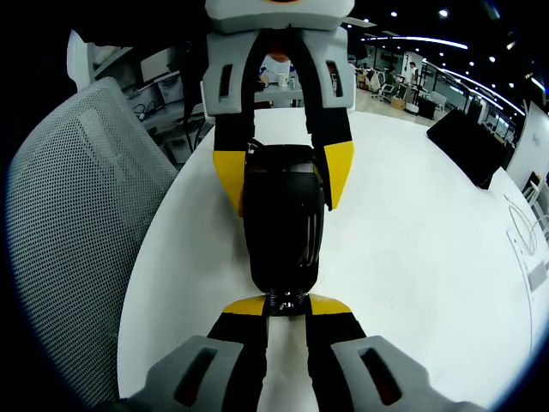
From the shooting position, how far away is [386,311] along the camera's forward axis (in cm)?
10.9

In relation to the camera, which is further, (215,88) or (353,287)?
(353,287)

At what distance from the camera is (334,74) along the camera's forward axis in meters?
0.087

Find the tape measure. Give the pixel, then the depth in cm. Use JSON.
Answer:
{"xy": [283, 215], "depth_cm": 8.9}

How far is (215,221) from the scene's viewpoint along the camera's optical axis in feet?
0.576

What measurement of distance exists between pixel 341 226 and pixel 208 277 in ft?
0.425

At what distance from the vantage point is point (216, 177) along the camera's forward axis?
0.227 m

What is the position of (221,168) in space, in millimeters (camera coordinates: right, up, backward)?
(-36, 26, -104)

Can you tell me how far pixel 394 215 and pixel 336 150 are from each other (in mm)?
122

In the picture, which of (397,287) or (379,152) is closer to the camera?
(397,287)

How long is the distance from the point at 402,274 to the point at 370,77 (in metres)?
5.764

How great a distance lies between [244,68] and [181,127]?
1.417 metres

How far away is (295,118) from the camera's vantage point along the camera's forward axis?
1.196 feet

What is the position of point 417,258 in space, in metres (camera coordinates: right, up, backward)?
(0.131, -0.046, -0.135)

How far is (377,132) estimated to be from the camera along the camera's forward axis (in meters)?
0.325

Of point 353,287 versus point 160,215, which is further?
point 160,215

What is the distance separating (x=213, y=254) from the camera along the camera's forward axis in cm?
15.1

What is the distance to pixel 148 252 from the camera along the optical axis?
0.149 meters
